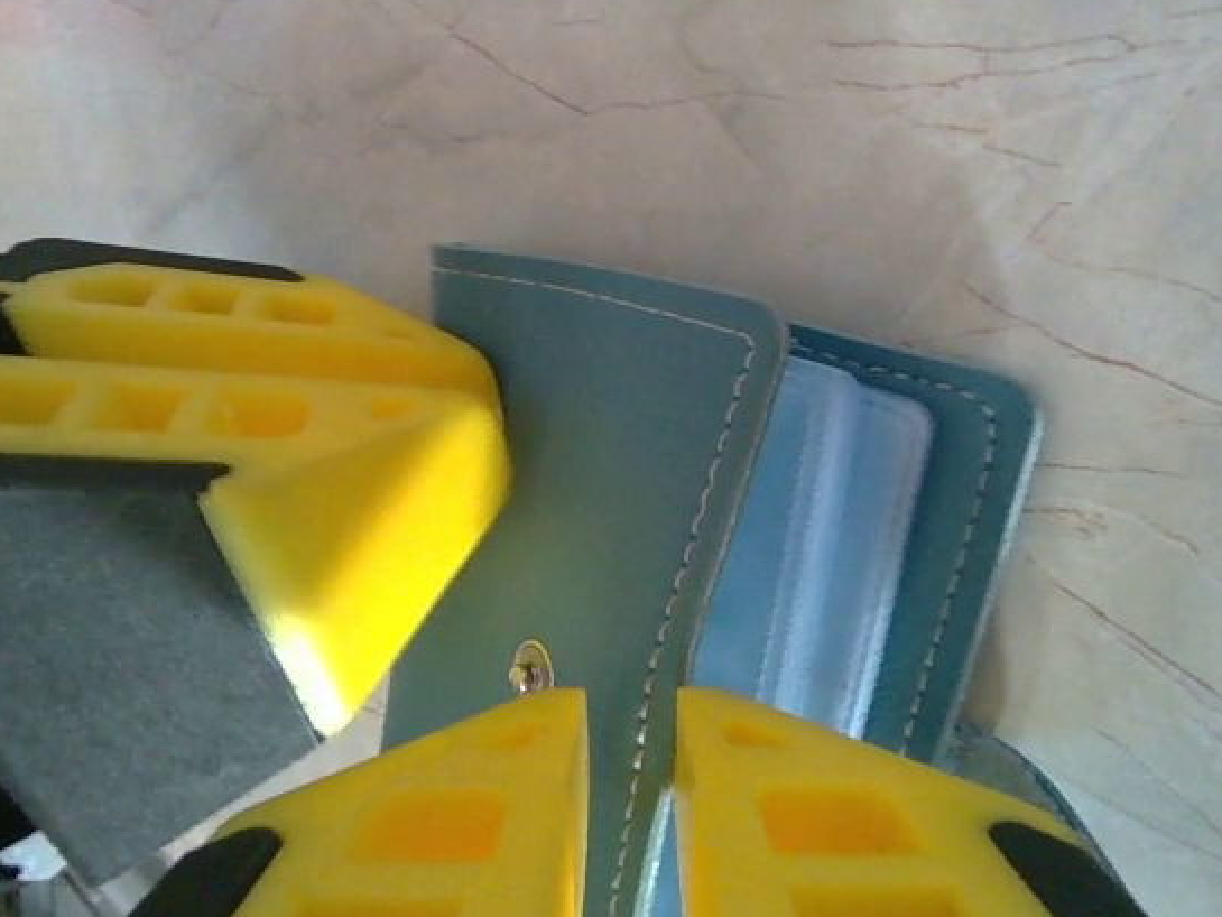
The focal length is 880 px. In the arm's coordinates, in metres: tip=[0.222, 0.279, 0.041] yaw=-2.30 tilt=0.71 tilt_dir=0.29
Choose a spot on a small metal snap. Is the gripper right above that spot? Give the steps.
Small metal snap: pixel (528, 658)
Going straight down, the gripper lands at: (649, 719)
Gap right in the picture ~ -0.023 m
Gap up in the picture ~ 0.000 m
Picture right, in the arm's axes = (cos(yaw), sin(yaw)) = (cos(-2.30), sin(-2.30)) = (-0.666, -0.746)
Picture up, in the arm's axes = (-sin(yaw), cos(yaw)) = (0.746, -0.666)
Move = gap right * picture right + gap up * picture up = -0.023 * (-0.666, -0.746) + 0.000 * (0.746, -0.666) = (0.015, 0.017) m
Target = tip + move = (0.222, 0.279) + (0.015, 0.017) = (0.237, 0.296) m
Length of the move = sqrt(0.015**2 + 0.017**2) = 0.023 m
Lined up (within 0.02 m)? 0.023 >= 0.02, so no
